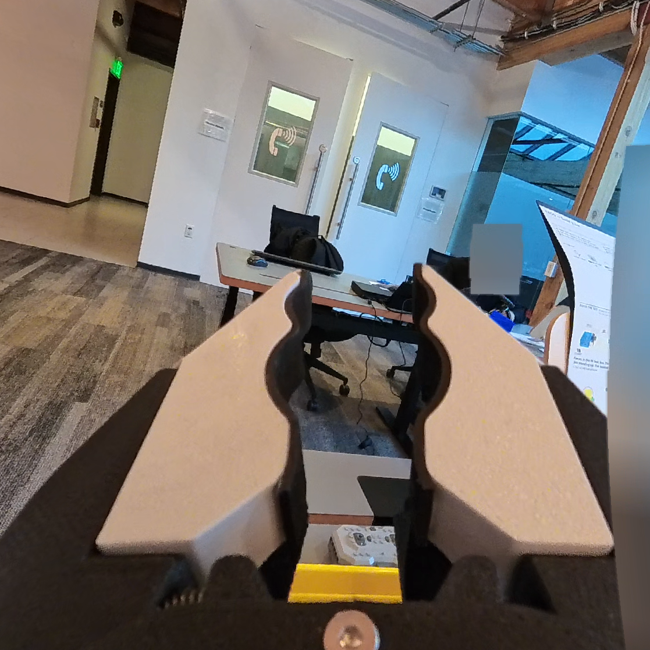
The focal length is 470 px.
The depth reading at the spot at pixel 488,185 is 15 ft.
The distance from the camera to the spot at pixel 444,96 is 15 ft.
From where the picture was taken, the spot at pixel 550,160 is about 15 ft away.
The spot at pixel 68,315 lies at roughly 10 ft from the camera.
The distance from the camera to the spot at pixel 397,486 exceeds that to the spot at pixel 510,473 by 2 ft.
